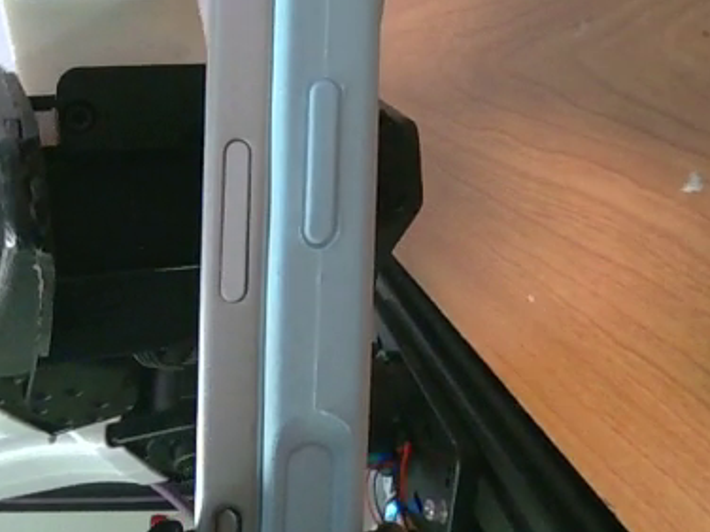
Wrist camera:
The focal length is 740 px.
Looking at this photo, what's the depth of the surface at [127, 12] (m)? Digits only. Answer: 0.173
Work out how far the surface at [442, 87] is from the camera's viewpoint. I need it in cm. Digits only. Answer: 39.2
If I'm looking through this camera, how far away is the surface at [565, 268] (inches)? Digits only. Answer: 10.0
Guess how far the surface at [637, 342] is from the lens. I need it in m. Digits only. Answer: 0.212
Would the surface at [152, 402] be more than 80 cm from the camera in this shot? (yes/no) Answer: No.
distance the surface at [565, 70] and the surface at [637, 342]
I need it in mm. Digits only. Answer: 99
